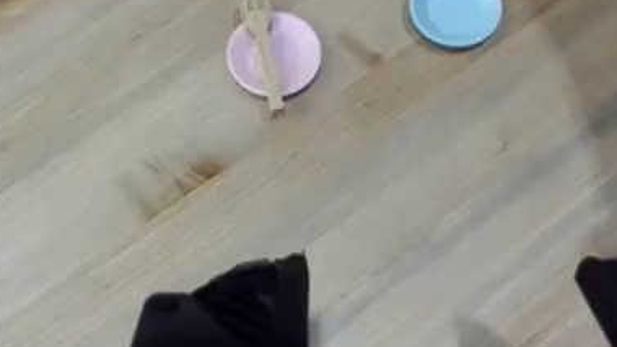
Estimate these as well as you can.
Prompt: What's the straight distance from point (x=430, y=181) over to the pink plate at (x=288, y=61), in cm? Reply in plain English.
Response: Roughly 15.6 cm in a straight line.

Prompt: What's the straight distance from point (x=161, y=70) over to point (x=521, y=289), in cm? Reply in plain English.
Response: Roughly 34.3 cm in a straight line.

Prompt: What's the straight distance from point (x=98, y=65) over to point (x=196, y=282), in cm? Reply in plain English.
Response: Roughly 20.8 cm in a straight line.

